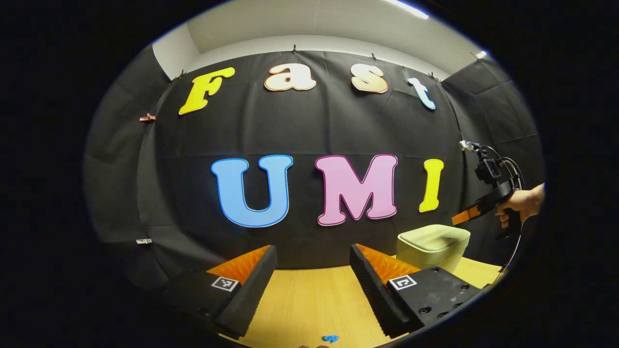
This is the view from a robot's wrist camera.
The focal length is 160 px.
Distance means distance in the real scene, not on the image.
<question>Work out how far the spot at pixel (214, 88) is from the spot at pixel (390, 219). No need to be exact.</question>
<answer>112 cm</answer>
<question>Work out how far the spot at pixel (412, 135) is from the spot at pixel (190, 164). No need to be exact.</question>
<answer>105 cm</answer>
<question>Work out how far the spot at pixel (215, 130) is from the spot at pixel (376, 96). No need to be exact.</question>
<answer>76 cm</answer>
